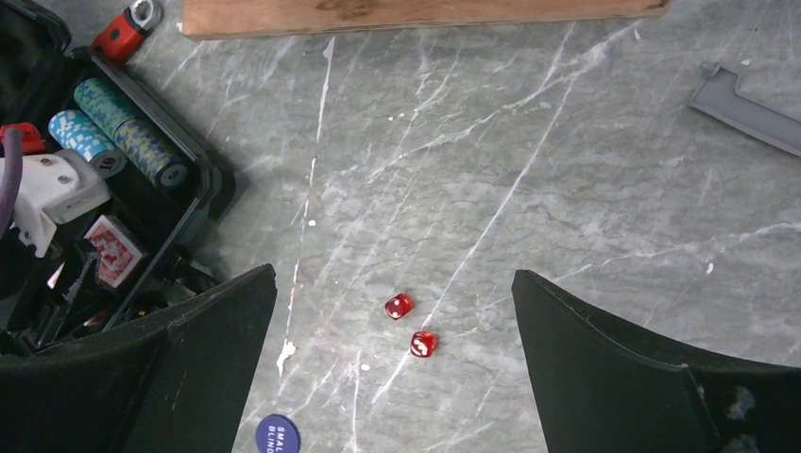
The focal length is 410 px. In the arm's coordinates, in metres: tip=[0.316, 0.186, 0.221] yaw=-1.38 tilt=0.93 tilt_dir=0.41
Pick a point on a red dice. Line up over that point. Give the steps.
Red dice: pixel (424, 339)
Spot straight below the gripper: (472, 252)
Offset right in the picture ≈ -0.039 m
Offset up in the picture ≈ -0.074 m
Picture right, in the arm's axes = (cos(yaw), sin(yaw)) = (cos(-1.38), sin(-1.38)) = (0.190, -0.982)
Picture up, in the arm's axes = (-sin(yaw), cos(yaw)) = (0.982, 0.190)
Move = offset right * picture right + offset up * picture up = -0.039 * (0.190, -0.982) + (-0.074) * (0.982, 0.190) = (-0.080, 0.024) m
Goal = tip + move = (0.316, 0.186) + (-0.080, 0.024) = (0.236, 0.210) m
Distance to move = sqrt((-0.080)^2 + 0.024^2) = 0.084 m
Lined up before the move (within 0.02 m)? 0.084 >= 0.02, so no
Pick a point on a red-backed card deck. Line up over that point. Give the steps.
Red-backed card deck: pixel (110, 236)
Spot straight below the gripper: (472, 252)
Offset right in the picture ≈ -0.354 m
Offset up in the picture ≈ 0.013 m
Picture right, in the arm's axes = (cos(yaw), sin(yaw)) = (cos(-1.38), sin(-1.38)) = (0.190, -0.982)
Picture up, in the arm's axes = (-sin(yaw), cos(yaw)) = (0.982, 0.190)
Move = offset right * picture right + offset up * picture up = -0.354 * (0.190, -0.982) + 0.013 * (0.982, 0.190) = (-0.054, 0.350) m
Goal = tip + move = (0.316, 0.186) + (-0.054, 0.350) = (0.262, 0.536) m
Distance to move = sqrt((-0.054)^2 + 0.350^2) = 0.354 m
Lined up before the move (within 0.02 m)? 0.354 >= 0.02, so no
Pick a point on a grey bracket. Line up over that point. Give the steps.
Grey bracket: pixel (716, 99)
Spot straight below the gripper: (472, 252)
Offset right in the picture ≈ 0.180 m
Offset up in the picture ≈ 0.114 m
Picture right, in the arm's axes = (cos(yaw), sin(yaw)) = (cos(-1.38), sin(-1.38)) = (0.190, -0.982)
Picture up, in the arm's axes = (-sin(yaw), cos(yaw)) = (0.982, 0.190)
Move = offset right * picture right + offset up * picture up = 0.180 * (0.190, -0.982) + 0.114 * (0.982, 0.190) = (0.146, -0.155) m
Goal = tip + move = (0.316, 0.186) + (0.146, -0.155) = (0.462, 0.031) m
Distance to move = sqrt(0.146^2 + (-0.155)^2) = 0.213 m
Lined up before the move (within 0.02 m)? 0.213 >= 0.02, so no
